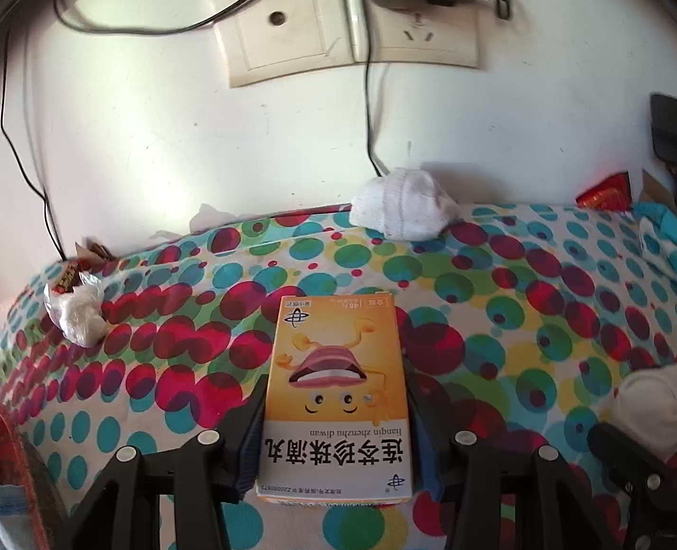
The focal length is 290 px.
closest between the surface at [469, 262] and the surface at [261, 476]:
the surface at [261, 476]
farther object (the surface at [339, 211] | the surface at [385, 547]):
the surface at [339, 211]
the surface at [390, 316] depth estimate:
12.1 centimetres
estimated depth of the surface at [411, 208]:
17.2 centimetres
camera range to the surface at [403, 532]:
7.8 centimetres
